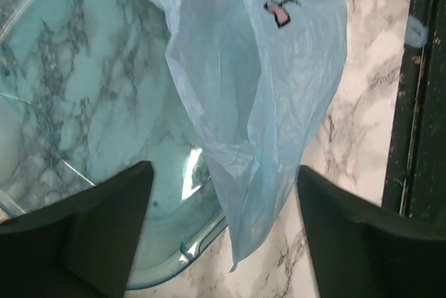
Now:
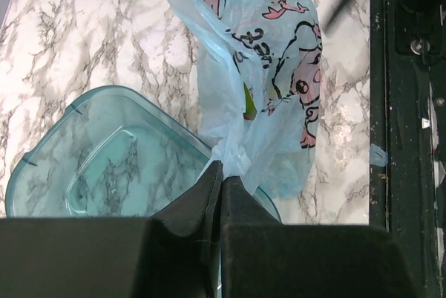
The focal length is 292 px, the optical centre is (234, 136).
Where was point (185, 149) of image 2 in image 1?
[152, 9]
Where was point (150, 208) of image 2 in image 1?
[104, 90]
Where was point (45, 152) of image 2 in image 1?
out of view
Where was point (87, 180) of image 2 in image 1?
[15, 50]
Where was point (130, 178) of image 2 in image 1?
[76, 49]
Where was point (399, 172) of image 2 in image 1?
[442, 53]
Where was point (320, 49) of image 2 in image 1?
out of view
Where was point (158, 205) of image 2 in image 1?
[115, 86]
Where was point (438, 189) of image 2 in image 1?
out of view
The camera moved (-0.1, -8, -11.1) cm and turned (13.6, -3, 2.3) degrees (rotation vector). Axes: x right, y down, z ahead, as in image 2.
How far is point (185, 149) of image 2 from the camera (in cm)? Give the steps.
Match in image 1: (152, 9)
Lens distortion: small
Corrected for the turn = (152, 9) rotated by (-13.6, 3, -2.3) degrees = (170, 89)
Parallax in y = 89 - 149 = -60 px
Pixels from centre = 89 - 136 = -47 px
Depth = (focal length * move down - pixels from centre * move ahead) / parallax = (292 * (-8) - (-47) * (-11.1)) / (-60) = (-2336 - 521.7) / (-60) = -2857.7 / (-60) = 47.6 cm
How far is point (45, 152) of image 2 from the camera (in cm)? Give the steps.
Match in image 1: out of view, so can't triangulate
Depth by eye ~ 50.0 cm
